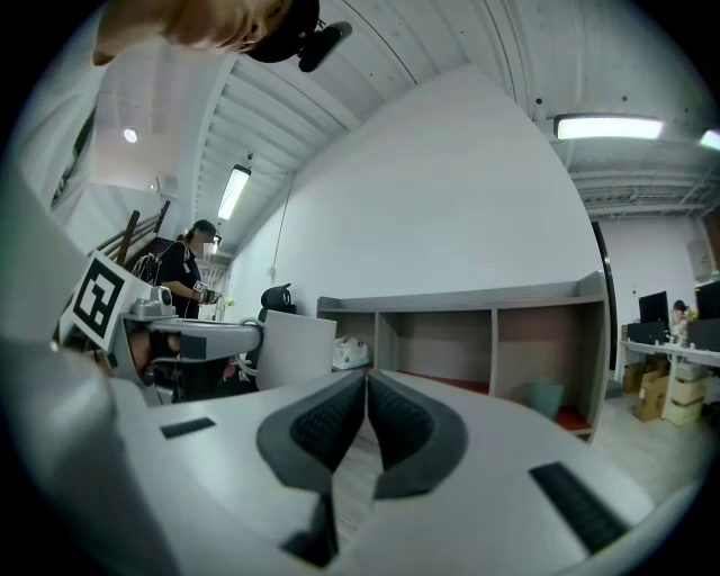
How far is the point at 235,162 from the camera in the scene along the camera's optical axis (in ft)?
4.913

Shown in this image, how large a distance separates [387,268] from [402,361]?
35.5cm

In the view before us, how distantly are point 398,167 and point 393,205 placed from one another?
0.745 ft

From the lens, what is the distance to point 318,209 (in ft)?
3.730

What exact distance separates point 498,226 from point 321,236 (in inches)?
36.51

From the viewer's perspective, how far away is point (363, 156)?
92.8cm

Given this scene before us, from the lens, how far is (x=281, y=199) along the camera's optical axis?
72.53 inches

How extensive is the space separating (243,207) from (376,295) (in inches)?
118.72

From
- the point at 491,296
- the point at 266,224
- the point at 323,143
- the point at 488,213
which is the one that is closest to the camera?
the point at 491,296

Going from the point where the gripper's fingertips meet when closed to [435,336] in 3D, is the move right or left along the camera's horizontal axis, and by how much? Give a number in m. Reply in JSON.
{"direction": "right", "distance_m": 0.236}

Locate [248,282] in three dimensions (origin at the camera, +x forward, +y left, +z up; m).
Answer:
(2.172, 1.648, 0.049)

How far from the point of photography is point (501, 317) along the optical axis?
38.8 centimetres

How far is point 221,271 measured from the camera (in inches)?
175.18

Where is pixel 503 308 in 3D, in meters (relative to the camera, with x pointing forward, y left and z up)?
(0.293, -0.292, -0.047)

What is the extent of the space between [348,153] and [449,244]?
1.074 m

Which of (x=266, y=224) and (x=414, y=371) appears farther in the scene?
(x=266, y=224)

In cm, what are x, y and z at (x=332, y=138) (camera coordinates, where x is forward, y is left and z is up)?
(133.0, 29.5, 143.1)

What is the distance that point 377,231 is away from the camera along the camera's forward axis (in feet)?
2.429

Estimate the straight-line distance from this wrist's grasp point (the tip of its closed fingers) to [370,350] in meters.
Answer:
0.561

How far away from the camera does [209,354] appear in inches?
4.35

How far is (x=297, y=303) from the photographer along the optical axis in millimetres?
1079

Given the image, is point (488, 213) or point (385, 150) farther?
point (385, 150)

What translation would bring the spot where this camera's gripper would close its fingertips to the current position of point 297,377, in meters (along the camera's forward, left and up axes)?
(0.031, 0.052, -0.029)

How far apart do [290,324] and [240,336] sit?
0.164ft

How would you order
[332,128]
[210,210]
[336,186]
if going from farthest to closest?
[210,210] → [332,128] → [336,186]

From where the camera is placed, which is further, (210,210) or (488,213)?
(210,210)

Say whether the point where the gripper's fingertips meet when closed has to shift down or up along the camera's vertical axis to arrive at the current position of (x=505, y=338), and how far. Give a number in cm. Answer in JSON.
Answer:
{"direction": "down", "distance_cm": 8.7}
